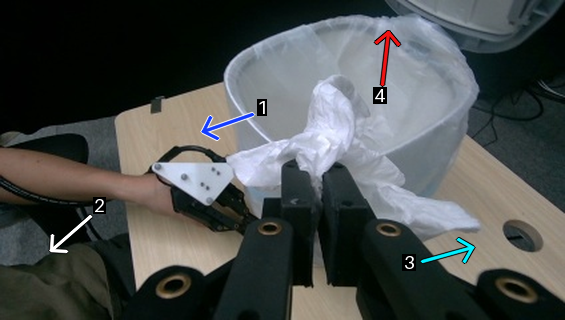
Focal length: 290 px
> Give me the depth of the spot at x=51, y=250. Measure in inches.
approximately 45.5 in
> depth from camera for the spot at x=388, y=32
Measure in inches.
approximately 12.3 in
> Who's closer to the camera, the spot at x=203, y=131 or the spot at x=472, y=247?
the spot at x=472, y=247
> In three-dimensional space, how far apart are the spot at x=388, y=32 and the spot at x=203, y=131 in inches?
approximately 14.8 in
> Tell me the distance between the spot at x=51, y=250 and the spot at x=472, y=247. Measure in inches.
approximately 56.4 in
